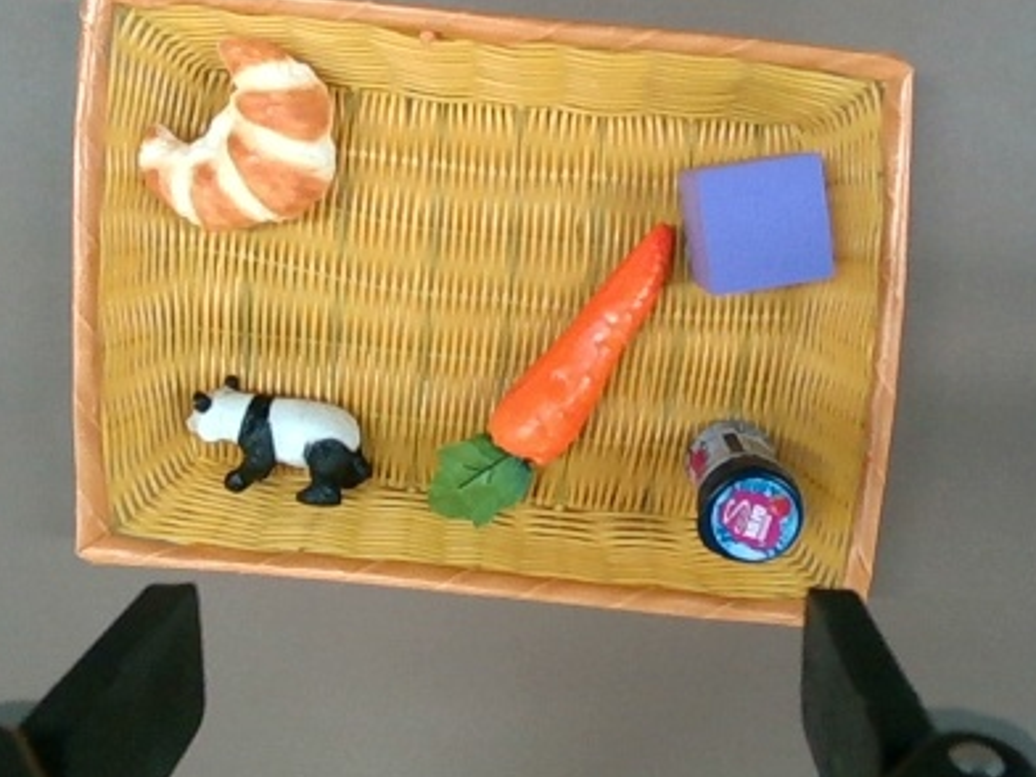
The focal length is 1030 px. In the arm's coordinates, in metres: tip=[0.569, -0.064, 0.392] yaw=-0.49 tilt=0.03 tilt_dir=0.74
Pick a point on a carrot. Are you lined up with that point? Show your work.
Carrot: pixel (548, 403)
Going straight down, the gripper lands at: (541, 333)
Offset right in the picture ≈ 0.003 m
Offset up in the picture ≈ -0.031 m
Picture right, in the arm's axes = (cos(yaw), sin(yaw)) = (cos(-0.49), sin(-0.49)) = (0.882, -0.471)
Picture up, in the arm's axes = (-sin(yaw), cos(yaw)) = (0.471, 0.882)
Move = offset right * picture right + offset up * picture up = 0.003 * (0.882, -0.471) + (-0.031) * (0.471, 0.882) = (-0.012, -0.029) m
Goal = tip + move = (0.569, -0.064) + (-0.012, -0.029) = (0.557, -0.093) m
Length of the move = sqrt((-0.012)^2 + (-0.029)^2) = 0.031 m
Lined up (within 0.02 m)? 0.031 >= 0.02, so no
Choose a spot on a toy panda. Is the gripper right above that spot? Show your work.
Toy panda: pixel (297, 434)
Going straight down, the gripper lands at: (541, 333)
Offset right in the picture ≈ -0.127 m
Offset up in the picture ≈ -0.045 m
Picture right, in the arm's axes = (cos(yaw), sin(yaw)) = (cos(-0.49), sin(-0.49)) = (0.882, -0.471)
Picture up, in the arm's axes = (-sin(yaw), cos(yaw)) = (0.471, 0.882)
Move = offset right * picture right + offset up * picture up = -0.127 * (0.882, -0.471) + (-0.045) * (0.471, 0.882) = (-0.133, 0.020) m
Goal = tip + move = (0.569, -0.064) + (-0.133, 0.020) = (0.436, -0.044) m
Length of the move = sqrt((-0.133)^2 + 0.020^2) = 0.134 m
Lined up (within 0.02 m)? 0.134 >= 0.02, so no
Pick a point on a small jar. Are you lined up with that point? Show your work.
Small jar: pixel (749, 495)
Going straight down, the gripper lands at: (541, 333)
Offset right in the picture ≈ 0.096 m
Offset up in the picture ≈ -0.067 m
Picture right, in the arm's axes = (cos(yaw), sin(yaw)) = (cos(-0.49), sin(-0.49)) = (0.882, -0.471)
Picture up, in the arm's axes = (-sin(yaw), cos(yaw)) = (0.471, 0.882)
Move = offset right * picture right + offset up * picture up = 0.096 * (0.882, -0.471) + (-0.067) * (0.471, 0.882) = (0.053, -0.104) m
Goal = tip + move = (0.569, -0.064) + (0.053, -0.104) = (0.622, -0.168) m
Length of the move = sqrt(0.053^2 + (-0.104)^2) = 0.117 m
Lined up (within 0.02 m)? 0.117 >= 0.02, so no
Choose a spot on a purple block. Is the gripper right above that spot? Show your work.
Purple block: pixel (759, 231)
Going straight down, the gripper lands at: (541, 333)
Offset right in the picture ≈ 0.105 m
Offset up in the picture ≈ 0.055 m
Picture right, in the arm's axes = (cos(yaw), sin(yaw)) = (cos(-0.49), sin(-0.49)) = (0.882, -0.471)
Picture up, in the arm's axes = (-sin(yaw), cos(yaw)) = (0.471, 0.882)
Move = offset right * picture right + offset up * picture up = 0.105 * (0.882, -0.471) + 0.055 * (0.471, 0.882) = (0.119, -0.001) m
Goal = tip + move = (0.569, -0.064) + (0.119, -0.001) = (0.688, -0.065) m
Length of the move = sqrt(0.119^2 + (-0.001)^2) = 0.119 m
Lined up (within 0.02 m)? 0.119 >= 0.02, so no
